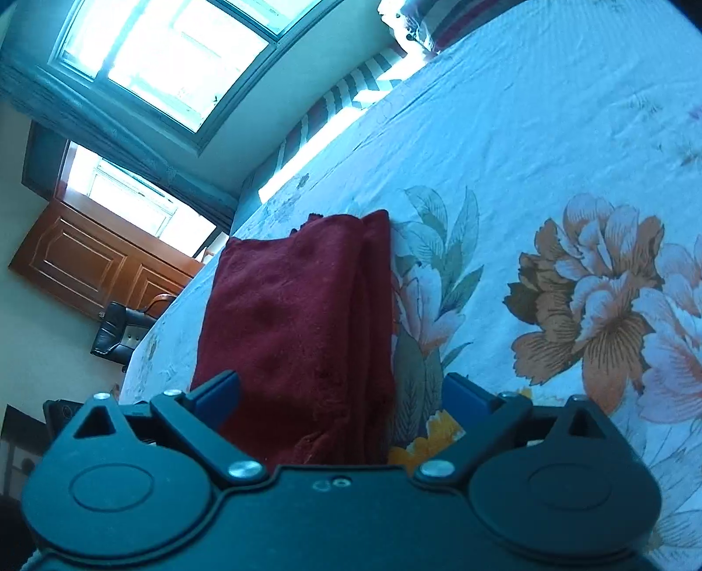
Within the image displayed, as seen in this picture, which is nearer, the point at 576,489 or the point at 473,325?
the point at 576,489

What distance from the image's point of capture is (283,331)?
0.21 m

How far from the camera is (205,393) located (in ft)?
0.35

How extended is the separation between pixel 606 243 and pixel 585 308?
1.52 inches

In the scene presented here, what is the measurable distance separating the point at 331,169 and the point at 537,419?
0.41 meters

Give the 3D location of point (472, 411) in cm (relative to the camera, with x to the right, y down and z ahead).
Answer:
(4.6, 4.0, 10.6)

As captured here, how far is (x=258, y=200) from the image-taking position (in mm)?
1556

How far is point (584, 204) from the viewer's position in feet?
0.48

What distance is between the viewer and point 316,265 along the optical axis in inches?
9.40

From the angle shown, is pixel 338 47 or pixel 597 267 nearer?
pixel 597 267

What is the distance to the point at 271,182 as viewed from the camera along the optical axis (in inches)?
60.78

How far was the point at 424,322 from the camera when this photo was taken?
0.20m

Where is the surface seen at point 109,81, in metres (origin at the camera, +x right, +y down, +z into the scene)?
(-1.517, -1.403, 1.331)

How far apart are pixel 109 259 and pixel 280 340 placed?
2.74m

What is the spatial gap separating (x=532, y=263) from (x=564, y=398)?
7.7 centimetres

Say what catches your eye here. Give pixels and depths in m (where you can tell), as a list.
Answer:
- window (166,56)
- floral bedsheet (548,153): 0.175 m

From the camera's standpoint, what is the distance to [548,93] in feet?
0.62

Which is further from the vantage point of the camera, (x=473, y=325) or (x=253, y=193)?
(x=253, y=193)
